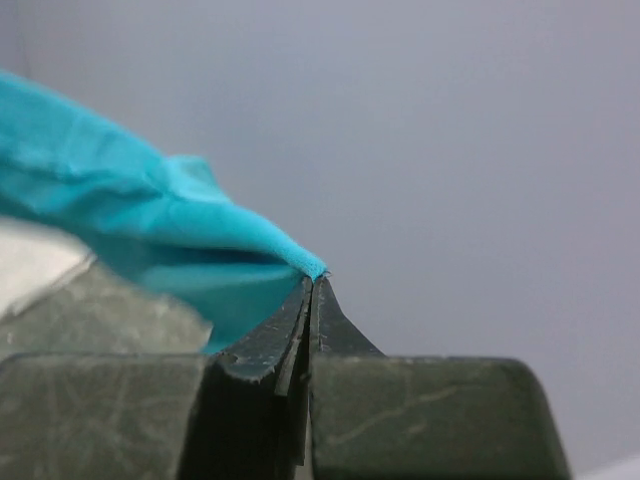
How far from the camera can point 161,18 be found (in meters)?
0.557

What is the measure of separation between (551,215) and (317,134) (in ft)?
0.972

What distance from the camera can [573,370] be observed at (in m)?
0.490

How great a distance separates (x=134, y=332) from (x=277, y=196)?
0.366 meters

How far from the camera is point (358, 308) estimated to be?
621 millimetres

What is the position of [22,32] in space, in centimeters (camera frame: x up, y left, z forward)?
(37.9, 54.4, 72.5)

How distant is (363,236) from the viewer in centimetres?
55.6

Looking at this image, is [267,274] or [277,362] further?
[267,274]

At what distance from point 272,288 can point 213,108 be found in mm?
485

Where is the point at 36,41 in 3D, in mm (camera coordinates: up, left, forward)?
(360, 514, 717)

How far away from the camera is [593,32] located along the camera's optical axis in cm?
34.5

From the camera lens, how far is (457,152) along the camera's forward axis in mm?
444

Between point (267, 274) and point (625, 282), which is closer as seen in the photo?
point (267, 274)

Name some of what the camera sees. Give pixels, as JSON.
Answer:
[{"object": "cloth", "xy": [149, 215]}]

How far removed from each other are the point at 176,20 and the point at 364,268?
439 millimetres

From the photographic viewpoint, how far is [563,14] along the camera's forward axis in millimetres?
349

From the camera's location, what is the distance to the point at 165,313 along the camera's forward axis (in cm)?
74.9

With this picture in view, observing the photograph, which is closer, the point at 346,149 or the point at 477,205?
the point at 477,205
